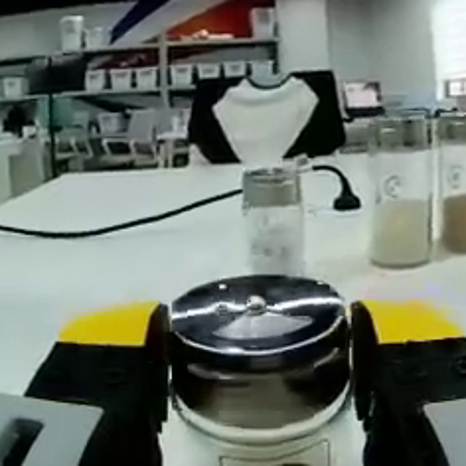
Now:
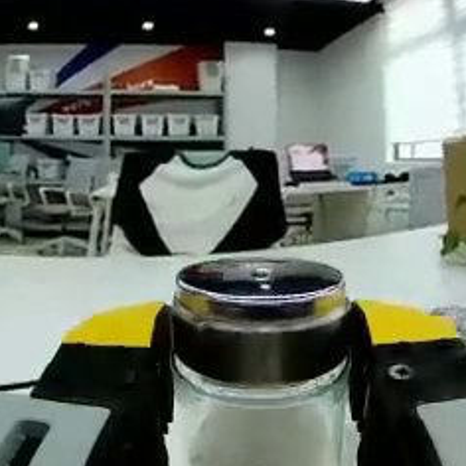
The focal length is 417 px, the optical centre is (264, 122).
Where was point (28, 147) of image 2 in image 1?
[87, 103]
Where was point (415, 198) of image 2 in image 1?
hidden
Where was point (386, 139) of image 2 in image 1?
[436, 76]
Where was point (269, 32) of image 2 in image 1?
out of view
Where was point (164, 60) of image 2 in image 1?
[216, 10]
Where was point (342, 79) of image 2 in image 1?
[390, 21]
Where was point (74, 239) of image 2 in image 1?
hidden
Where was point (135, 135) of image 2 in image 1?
[192, 83]
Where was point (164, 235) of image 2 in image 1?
[236, 148]
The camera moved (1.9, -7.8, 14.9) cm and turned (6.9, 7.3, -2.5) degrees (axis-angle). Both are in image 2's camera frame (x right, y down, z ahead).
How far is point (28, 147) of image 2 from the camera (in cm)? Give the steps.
Same point in image 1: (87, 103)
Lens distortion: too large to triangulate
Depth by eye ≈ 449.1 cm
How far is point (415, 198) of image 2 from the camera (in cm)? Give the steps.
Same point in image 1: hidden, so can't triangulate
Depth by eye ≈ 207.0 cm
